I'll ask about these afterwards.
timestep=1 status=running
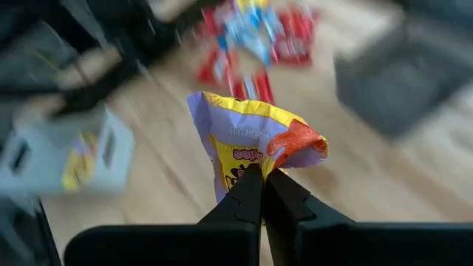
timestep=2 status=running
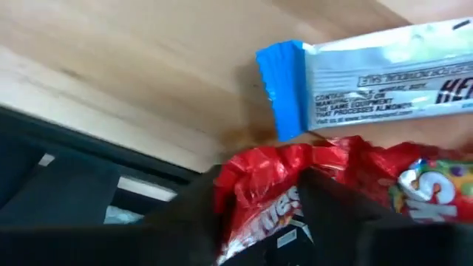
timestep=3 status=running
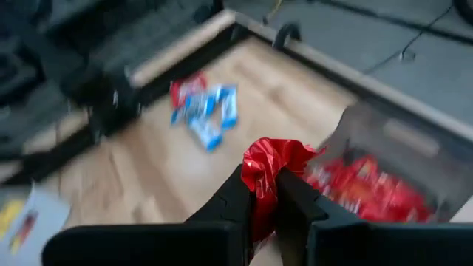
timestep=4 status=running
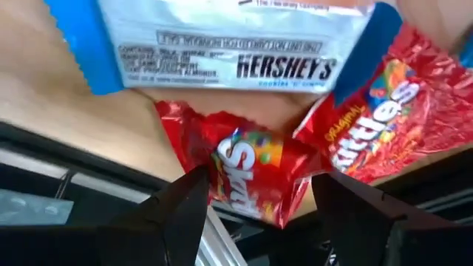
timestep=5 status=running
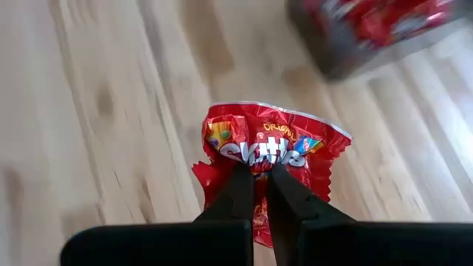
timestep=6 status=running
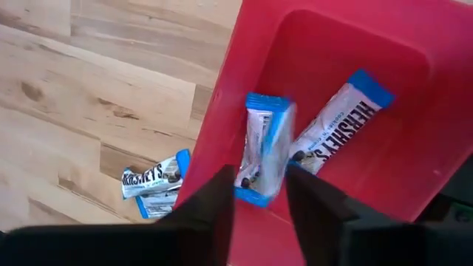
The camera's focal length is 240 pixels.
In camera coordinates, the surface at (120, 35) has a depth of 8.7 in.
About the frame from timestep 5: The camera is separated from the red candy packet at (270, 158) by 4.0 in.
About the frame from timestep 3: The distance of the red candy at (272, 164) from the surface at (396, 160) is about 11.3 in.
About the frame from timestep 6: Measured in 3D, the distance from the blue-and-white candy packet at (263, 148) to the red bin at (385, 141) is 3.6 in.
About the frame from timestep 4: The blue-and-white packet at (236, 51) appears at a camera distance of 2.7 in.
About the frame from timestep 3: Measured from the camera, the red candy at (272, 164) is 3.6 in away.
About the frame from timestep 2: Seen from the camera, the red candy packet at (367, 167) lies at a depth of 3.6 in.
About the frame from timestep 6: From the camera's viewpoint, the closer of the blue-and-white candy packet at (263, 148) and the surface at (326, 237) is the surface at (326, 237).
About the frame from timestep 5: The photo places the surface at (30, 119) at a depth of 10.0 in.
